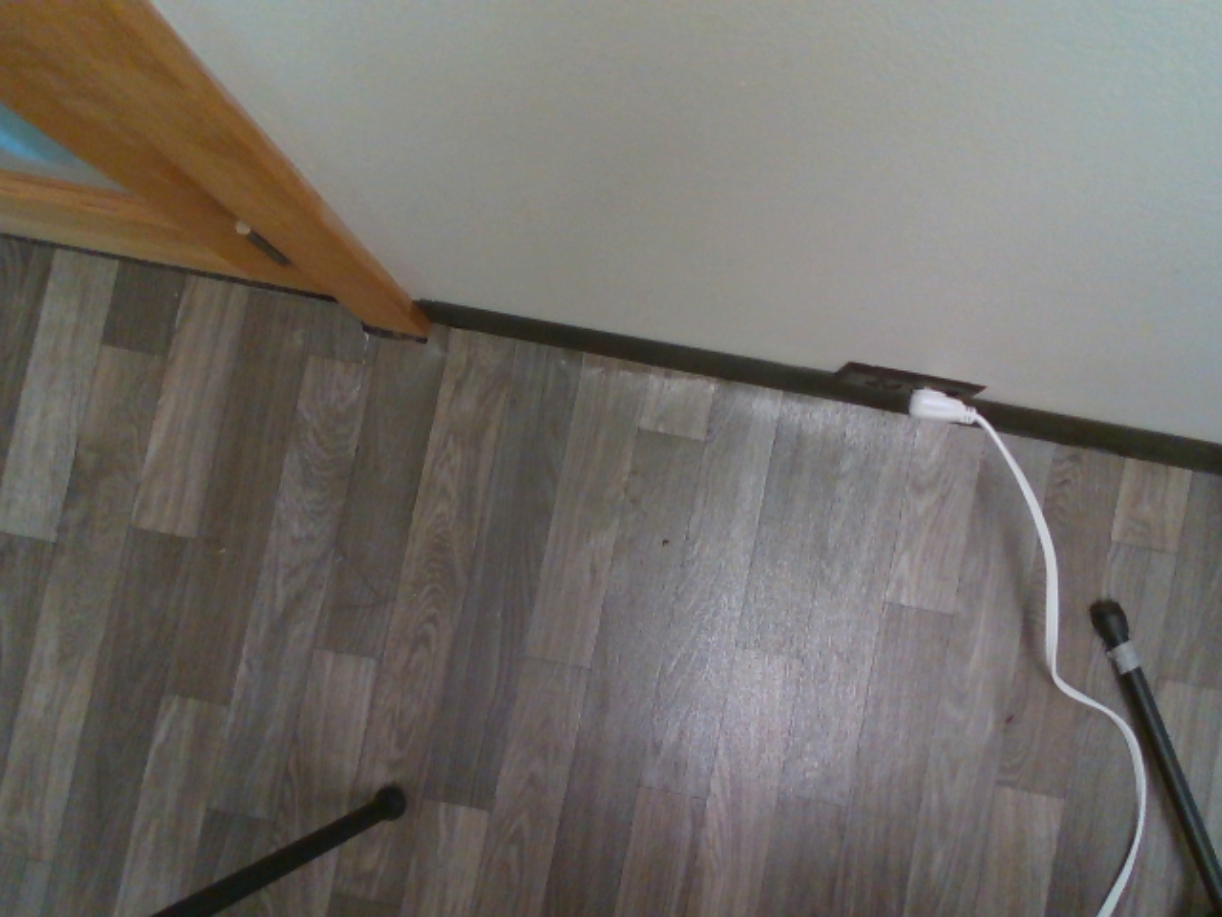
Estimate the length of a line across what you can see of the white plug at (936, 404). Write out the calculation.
Actual span ~ 5.8 cm
Edge pixels: (911, 402), (974, 409)
Span in pixels = sqrt((974 - 911)**2 + (409 - 402)**2) = 63 px
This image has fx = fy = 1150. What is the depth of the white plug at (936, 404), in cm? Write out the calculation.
Distance from the camera = focal length * actual span / span in pixels = 1150 * 5.8 / 63 = 105.9 cm
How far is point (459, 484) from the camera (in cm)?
113.8
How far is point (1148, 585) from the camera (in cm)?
110.6
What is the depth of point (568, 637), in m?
1.125
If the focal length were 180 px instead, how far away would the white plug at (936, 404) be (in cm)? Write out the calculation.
Distance from the camera = focal length * actual span / span in pixels = 180 * 5.8 / 63 = 16.6 cm
